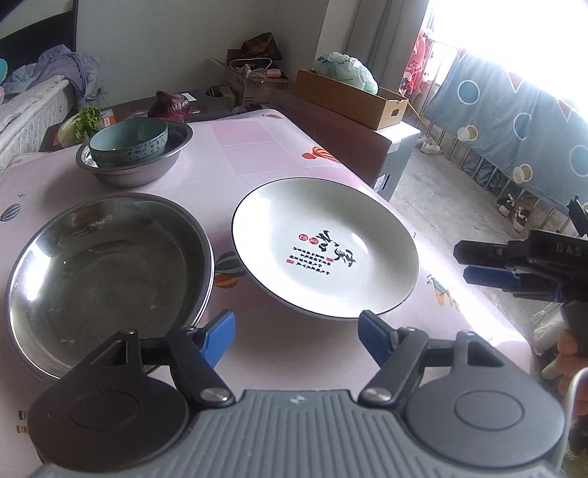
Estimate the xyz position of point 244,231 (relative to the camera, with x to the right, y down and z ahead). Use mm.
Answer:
(-48, -18, 248)

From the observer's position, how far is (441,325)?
24.6 centimetres

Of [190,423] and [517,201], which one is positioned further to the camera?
[517,201]

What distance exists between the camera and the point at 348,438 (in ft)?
0.151

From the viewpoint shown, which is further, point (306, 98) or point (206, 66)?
point (206, 66)

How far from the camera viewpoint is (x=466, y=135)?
6.049 ft

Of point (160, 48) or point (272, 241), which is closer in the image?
point (272, 241)

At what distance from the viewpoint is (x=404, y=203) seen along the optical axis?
1.376 meters

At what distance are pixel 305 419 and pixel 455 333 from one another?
25.3cm

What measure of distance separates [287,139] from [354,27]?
1304 millimetres

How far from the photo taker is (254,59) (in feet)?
4.516

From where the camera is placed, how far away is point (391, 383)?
0.064 m

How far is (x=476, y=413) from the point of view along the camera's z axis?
0.045 meters

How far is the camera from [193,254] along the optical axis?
21.9cm

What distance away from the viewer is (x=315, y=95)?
0.935m

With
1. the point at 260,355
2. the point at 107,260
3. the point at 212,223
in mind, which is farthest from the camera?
the point at 212,223

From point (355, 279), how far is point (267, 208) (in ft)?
0.384

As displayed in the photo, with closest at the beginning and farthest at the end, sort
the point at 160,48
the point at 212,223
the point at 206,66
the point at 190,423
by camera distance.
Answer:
the point at 190,423 < the point at 212,223 < the point at 160,48 < the point at 206,66

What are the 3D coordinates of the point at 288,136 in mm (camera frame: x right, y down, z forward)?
(-16, -212, 481)

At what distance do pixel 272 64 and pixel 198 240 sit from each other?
163.7cm

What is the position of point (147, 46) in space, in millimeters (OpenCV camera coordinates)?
(-939, -1282, 1169)

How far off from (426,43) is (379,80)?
4.403 feet

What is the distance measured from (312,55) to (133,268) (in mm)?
1533
